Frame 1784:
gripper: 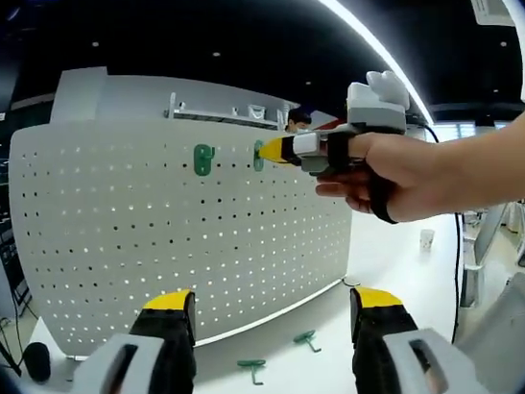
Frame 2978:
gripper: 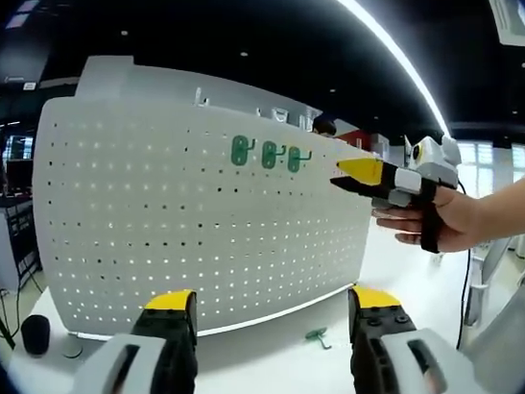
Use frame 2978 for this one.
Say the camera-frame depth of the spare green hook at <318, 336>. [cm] Roughly 29.5 centimeters from the viewpoint.
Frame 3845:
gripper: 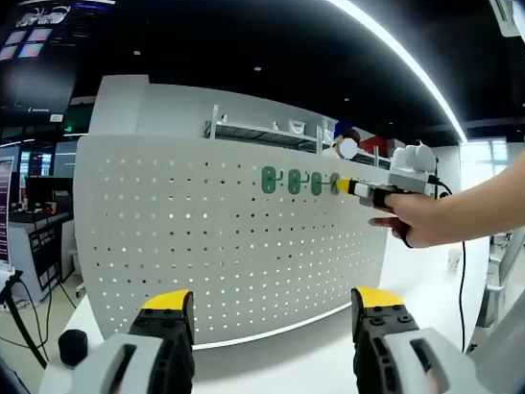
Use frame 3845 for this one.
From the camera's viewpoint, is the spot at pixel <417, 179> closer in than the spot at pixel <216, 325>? Yes
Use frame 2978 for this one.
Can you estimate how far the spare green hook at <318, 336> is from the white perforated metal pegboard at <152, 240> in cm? Looks like 32.1 centimeters.
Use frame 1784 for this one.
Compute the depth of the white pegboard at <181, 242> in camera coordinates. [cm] I'd say 26.7 centimeters.
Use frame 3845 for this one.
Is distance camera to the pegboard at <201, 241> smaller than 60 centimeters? Yes
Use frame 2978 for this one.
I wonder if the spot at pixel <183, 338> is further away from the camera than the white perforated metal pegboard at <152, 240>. No
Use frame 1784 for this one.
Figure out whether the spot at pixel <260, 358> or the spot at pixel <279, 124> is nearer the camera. The closer one is the spot at pixel <260, 358>.
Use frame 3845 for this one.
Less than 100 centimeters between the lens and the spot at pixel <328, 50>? No
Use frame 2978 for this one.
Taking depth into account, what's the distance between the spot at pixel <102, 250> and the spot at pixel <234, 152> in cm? roughly 23.6 centimeters
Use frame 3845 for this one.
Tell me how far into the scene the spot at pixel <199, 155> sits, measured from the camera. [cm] The spot at pixel <199, 155> sits about 28.7 centimeters away.
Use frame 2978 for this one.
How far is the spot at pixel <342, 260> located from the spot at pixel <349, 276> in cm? The distance is about 8.3 centimeters.
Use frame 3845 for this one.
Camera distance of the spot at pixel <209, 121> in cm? Close to 260.7 centimeters.
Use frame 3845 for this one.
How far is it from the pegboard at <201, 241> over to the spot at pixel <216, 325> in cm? approx 16.5 centimeters
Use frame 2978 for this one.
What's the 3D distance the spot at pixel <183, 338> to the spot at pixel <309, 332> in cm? I get 32.1 centimeters.
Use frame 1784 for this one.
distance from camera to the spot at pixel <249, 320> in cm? Maybe 34.2 centimeters.
